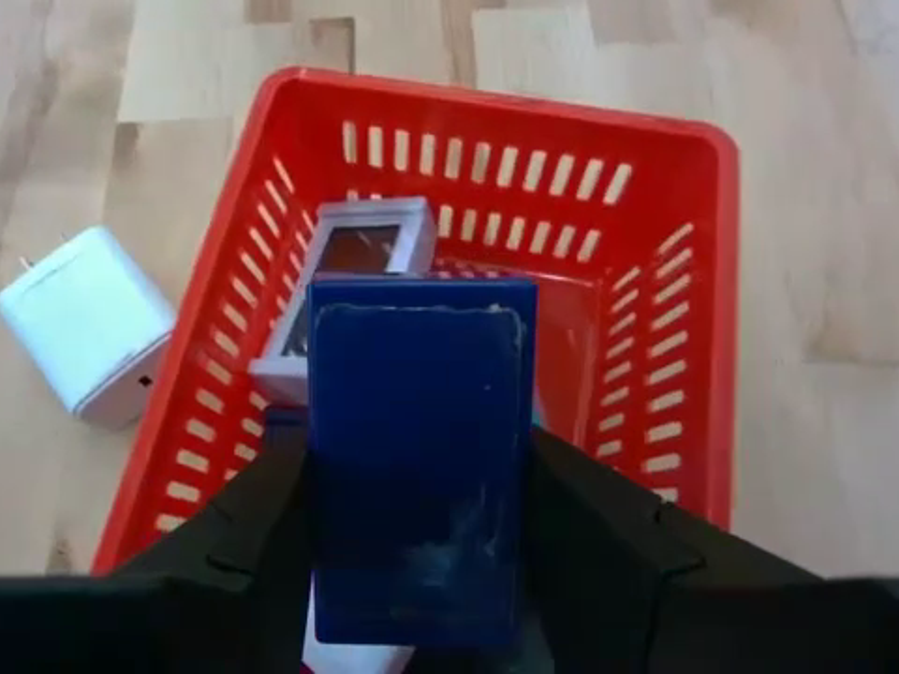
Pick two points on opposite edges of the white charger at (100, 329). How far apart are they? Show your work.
Actual size ≈ 3.7 cm
Edges: (42, 371), (158, 289)
Size in the image = √((158 - 42)² + (371 - 289)²) = 142 px
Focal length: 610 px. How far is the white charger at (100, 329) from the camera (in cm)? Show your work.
Distance from the camera = focal length · actual size / size in the image = 610 · 3.7 / 142 = 15.9 cm
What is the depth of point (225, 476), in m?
0.146
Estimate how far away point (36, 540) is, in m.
0.171
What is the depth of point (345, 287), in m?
0.087
